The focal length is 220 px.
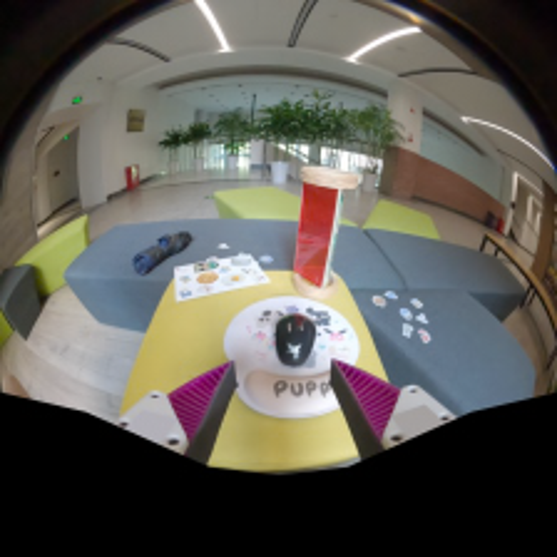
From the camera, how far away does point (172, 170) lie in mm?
5267

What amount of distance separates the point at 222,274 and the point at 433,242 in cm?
106.9

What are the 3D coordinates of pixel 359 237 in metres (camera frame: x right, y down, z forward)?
(0.343, -0.173, 0.874)

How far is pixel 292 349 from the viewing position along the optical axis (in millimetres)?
305

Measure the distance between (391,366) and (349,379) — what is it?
1.314ft

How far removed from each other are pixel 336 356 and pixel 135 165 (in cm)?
568.0

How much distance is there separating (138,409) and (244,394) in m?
0.212

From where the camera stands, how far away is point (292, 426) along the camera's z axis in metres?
0.231

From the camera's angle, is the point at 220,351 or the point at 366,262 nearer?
the point at 220,351

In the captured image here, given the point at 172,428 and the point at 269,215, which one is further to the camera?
the point at 269,215

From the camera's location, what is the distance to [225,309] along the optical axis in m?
0.406

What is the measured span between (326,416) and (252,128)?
613.8 cm

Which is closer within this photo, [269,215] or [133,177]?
[269,215]

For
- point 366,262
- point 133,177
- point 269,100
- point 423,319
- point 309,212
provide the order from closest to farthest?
point 309,212 → point 423,319 → point 366,262 → point 133,177 → point 269,100

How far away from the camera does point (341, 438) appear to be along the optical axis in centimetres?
21.3

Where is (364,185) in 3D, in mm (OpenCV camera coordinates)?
(1827, -1984, 4107)

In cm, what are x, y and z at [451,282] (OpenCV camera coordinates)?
(65.1, 1.6, 62.6)

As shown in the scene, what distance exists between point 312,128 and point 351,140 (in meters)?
0.824

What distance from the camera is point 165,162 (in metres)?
5.106

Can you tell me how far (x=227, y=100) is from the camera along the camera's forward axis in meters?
4.538

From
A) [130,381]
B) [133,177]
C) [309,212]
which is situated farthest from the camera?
[133,177]

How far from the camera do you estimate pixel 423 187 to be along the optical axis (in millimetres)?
4053

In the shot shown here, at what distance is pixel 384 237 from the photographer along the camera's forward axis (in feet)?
2.956
